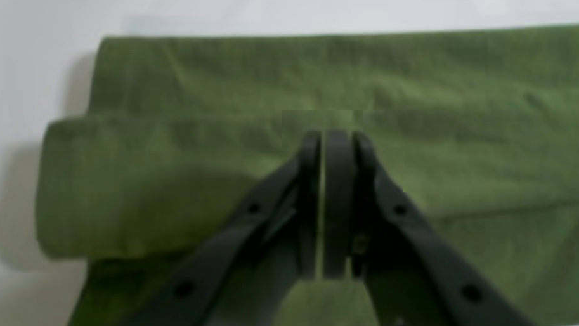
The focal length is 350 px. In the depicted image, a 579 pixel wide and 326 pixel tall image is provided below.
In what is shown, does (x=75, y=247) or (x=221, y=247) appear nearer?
(x=221, y=247)

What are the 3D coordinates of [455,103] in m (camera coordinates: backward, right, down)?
(-0.164, 0.082, -0.029)

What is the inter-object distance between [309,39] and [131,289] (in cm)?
14.1

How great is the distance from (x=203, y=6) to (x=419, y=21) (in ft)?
0.389

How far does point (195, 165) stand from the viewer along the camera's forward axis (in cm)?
15.4

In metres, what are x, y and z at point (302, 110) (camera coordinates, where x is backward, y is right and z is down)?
(-0.167, 0.007, -0.025)

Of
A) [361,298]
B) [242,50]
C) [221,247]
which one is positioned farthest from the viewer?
[242,50]

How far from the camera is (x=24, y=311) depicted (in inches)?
5.31

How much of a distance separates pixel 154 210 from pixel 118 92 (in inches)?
2.61

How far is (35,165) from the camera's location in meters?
0.162

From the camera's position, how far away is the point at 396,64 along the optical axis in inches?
6.93

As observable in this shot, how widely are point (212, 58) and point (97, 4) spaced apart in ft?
0.251

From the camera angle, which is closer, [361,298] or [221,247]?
[221,247]

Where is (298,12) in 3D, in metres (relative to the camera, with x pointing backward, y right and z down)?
(-0.194, 0.006, -0.082)

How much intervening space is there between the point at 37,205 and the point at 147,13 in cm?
11.4

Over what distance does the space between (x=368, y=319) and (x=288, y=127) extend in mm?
87

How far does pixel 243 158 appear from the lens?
0.509 feet

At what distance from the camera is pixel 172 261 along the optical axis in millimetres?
142

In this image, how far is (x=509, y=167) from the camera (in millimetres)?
147

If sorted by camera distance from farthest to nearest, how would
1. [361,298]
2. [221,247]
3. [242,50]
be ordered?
[242,50] → [361,298] → [221,247]

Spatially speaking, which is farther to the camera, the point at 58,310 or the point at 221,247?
the point at 58,310

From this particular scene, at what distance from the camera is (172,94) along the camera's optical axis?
0.176 m

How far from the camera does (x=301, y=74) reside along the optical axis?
0.581 feet
